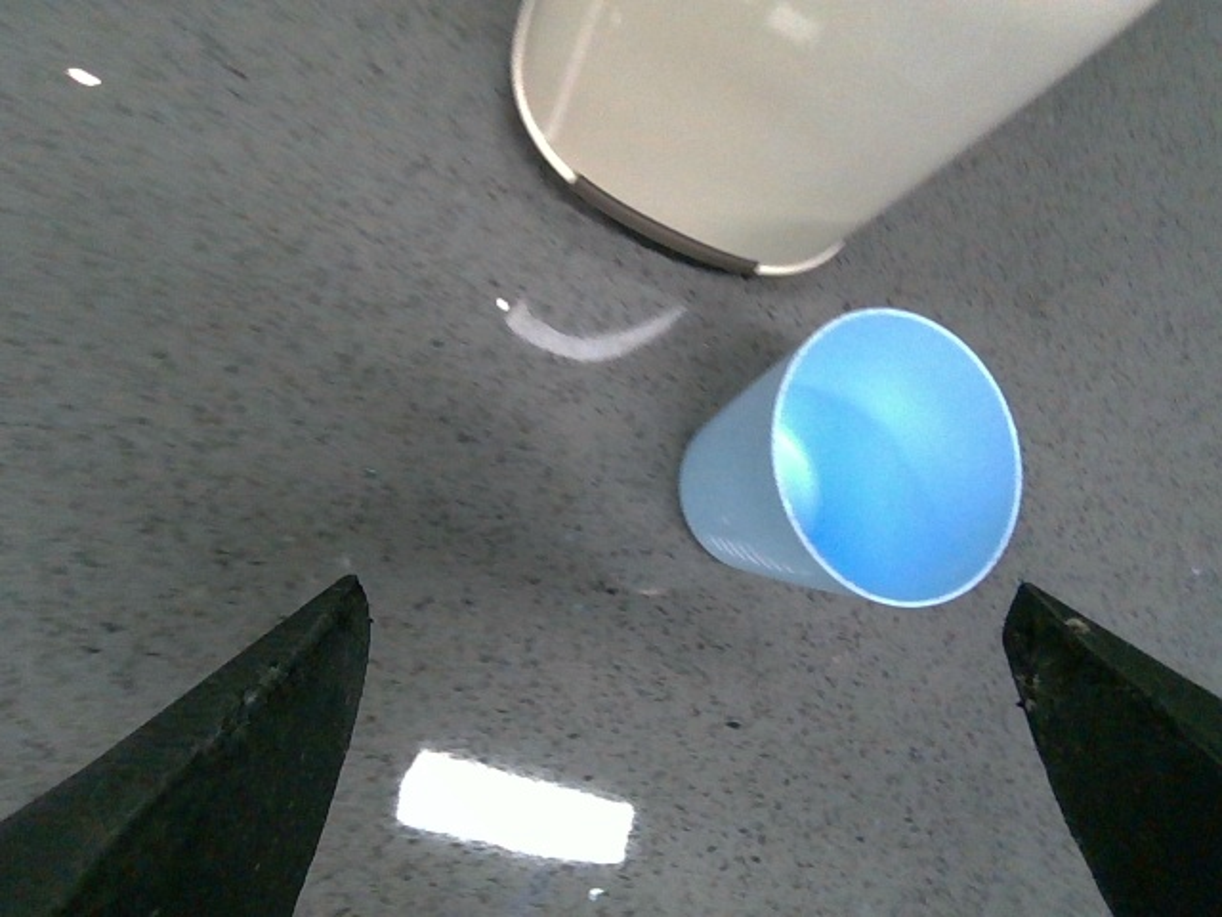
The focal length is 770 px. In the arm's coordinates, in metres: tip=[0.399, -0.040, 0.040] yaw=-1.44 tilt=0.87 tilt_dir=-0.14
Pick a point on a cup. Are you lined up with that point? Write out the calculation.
Cup: at (860, 472)
Where the gripper would land if it went straight down: (486, 662)
Gap right in the picture ~ 0.114 m
Gap up in the picture ~ 0.065 m
Picture right, in the arm's axes = (cos(yaw), sin(yaw)) = (cos(-1.44), sin(-1.44)) = (0.130, -0.991)
Picture up, in the arm's axes = (-sin(yaw), cos(yaw)) = (0.991, 0.130)
Move = gap right * picture right + gap up * picture up = 0.114 * (0.130, -0.991) + 0.065 * (0.991, 0.130) = (0.079, -0.105) m
New position = tip + move = (0.399, -0.040) + (0.079, -0.105) = (0.478, -0.145) m
Distance to move = sqrt(0.079**2 + (-0.105)**2) = 0.131 m
Lined up (within 0.02 m)? 0.131 >= 0.02, so no
